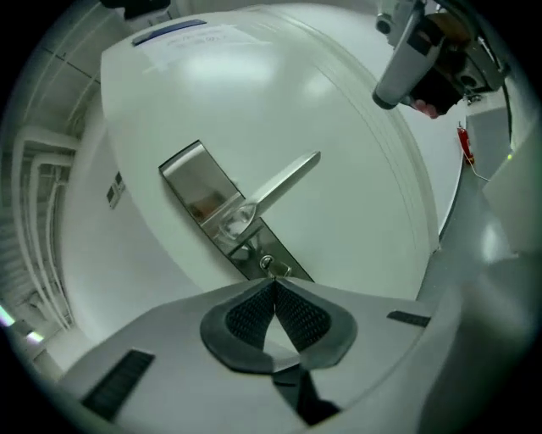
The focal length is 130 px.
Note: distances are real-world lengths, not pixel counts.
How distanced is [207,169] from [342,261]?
274mm

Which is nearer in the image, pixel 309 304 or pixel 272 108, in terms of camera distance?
pixel 309 304

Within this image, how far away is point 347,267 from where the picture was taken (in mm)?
222

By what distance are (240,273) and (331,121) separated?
347mm

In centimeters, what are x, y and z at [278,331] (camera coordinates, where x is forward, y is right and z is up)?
(17.2, 1.1, -19.6)

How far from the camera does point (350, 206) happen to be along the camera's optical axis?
9.09 inches

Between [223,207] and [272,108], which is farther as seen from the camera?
[272,108]

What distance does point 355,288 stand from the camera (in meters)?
0.228

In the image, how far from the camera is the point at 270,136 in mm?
192

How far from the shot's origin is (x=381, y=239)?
26.0 centimetres

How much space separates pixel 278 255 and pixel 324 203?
11.9 centimetres

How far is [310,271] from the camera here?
7.76 inches

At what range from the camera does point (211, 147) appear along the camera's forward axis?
0.165 meters

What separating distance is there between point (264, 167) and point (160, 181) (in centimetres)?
15.0

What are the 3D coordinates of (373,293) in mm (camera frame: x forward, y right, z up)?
(249, 263, -205)

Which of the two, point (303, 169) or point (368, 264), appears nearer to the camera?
point (303, 169)

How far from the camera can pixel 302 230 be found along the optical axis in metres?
0.198

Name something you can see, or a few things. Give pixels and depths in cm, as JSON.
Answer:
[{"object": "steel lock plate", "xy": [203, 183], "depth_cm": 15.1}, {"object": "small key", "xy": [272, 266], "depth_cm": 17.0}, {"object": "lever handle", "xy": [284, 183], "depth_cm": 13.0}]
